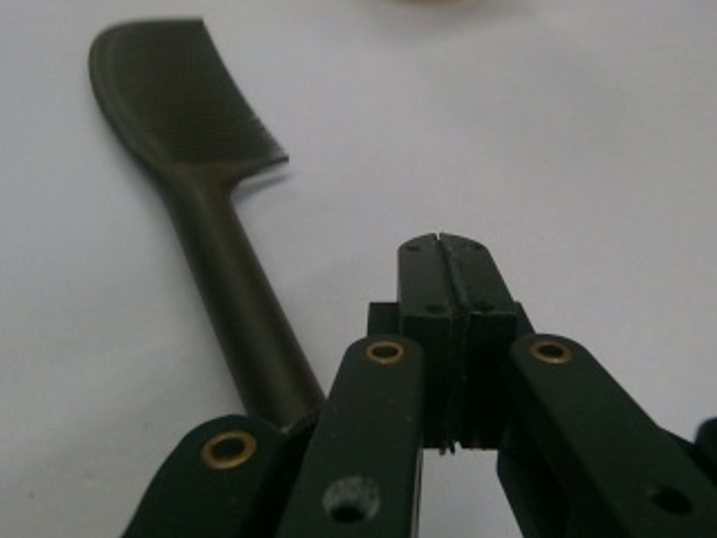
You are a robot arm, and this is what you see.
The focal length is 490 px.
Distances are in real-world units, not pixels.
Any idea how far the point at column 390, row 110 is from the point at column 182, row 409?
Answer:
147 mm
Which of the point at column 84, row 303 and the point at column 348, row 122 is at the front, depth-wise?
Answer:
the point at column 84, row 303
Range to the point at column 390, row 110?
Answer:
213 mm
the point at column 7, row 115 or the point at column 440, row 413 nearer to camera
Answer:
the point at column 440, row 413
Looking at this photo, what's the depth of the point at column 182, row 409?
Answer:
133 mm
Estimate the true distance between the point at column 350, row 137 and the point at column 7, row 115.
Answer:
126 mm
